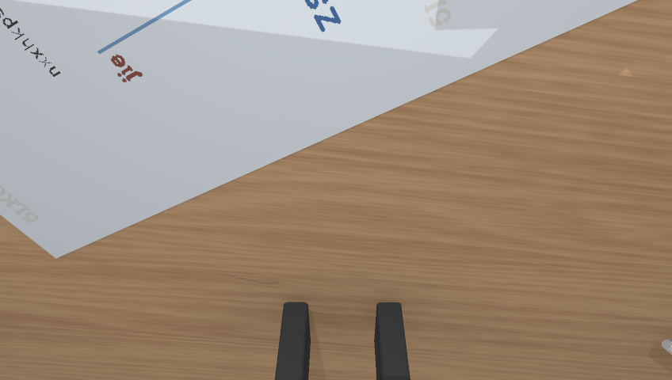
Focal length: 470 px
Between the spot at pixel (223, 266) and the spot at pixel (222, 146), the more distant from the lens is the spot at pixel (223, 266).
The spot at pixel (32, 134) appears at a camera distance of 10 centimeters.
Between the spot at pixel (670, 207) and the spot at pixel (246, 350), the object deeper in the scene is the spot at pixel (246, 350).
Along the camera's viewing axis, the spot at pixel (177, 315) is 13 centimeters out.
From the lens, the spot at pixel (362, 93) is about 9 centimeters away.
